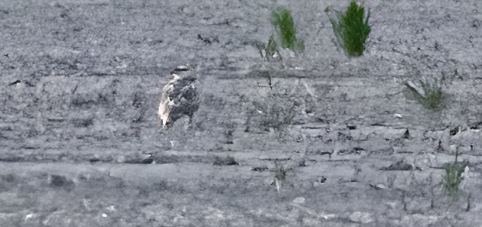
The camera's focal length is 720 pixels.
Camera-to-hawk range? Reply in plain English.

The depth is 4.49 m.

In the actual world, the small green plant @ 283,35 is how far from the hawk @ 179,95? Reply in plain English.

Somewhere around 0.76 m.

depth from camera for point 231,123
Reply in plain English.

Looks like 4.48 m.

